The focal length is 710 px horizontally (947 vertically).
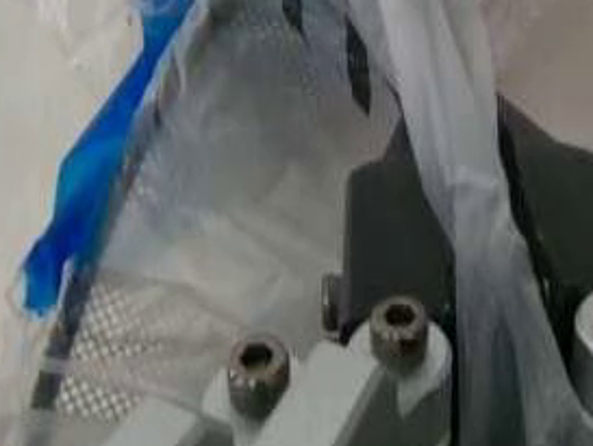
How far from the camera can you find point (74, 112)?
0.522 meters

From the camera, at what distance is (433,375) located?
0.300 ft

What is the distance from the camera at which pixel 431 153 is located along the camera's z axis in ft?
0.378

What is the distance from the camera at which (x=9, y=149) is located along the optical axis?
55.4 centimetres

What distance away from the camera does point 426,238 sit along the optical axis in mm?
108
